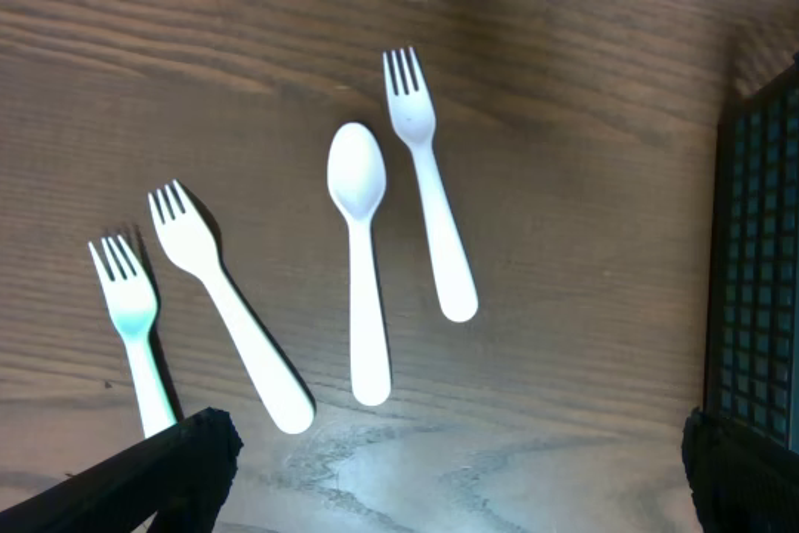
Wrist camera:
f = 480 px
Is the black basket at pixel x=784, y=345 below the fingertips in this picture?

No.

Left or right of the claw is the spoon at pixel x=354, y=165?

Left for the spoon.

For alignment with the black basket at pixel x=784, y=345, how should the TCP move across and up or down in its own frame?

Move the gripper 156 mm right and 60 mm down.

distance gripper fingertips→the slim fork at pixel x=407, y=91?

233 mm in a straight line.

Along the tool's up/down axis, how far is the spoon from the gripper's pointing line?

The spoon is 4 mm up.

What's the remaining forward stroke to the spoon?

Roughly 201 mm ahead of the tips.

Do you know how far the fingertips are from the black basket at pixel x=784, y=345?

Around 203 mm to the black basket.

